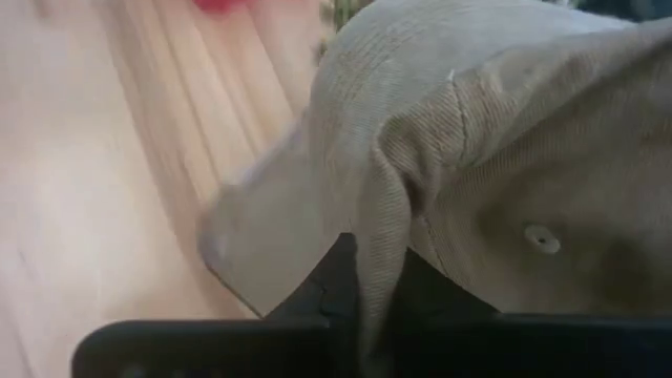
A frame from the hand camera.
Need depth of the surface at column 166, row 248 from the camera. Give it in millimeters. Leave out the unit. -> 278
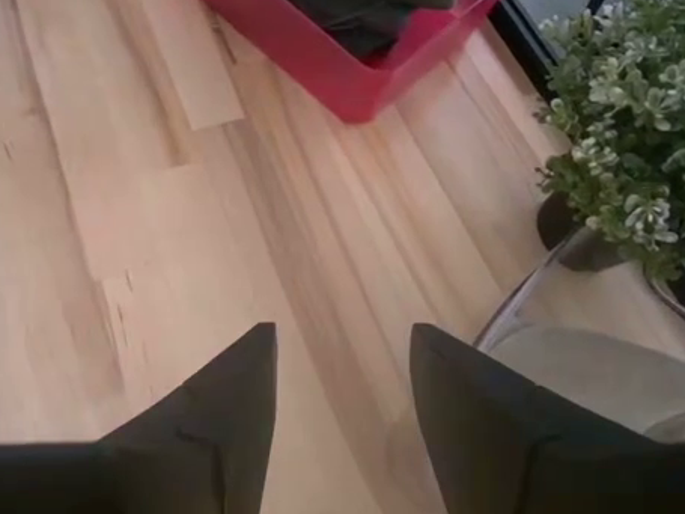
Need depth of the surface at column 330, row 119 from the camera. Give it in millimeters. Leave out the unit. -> 378
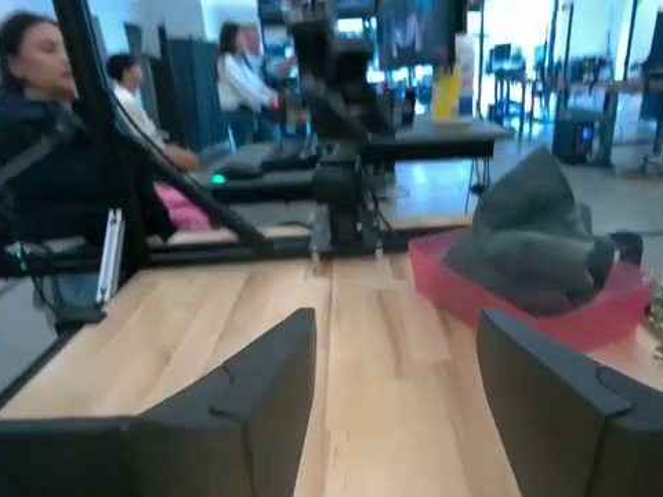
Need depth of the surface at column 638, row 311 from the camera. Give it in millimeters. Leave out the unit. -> 474
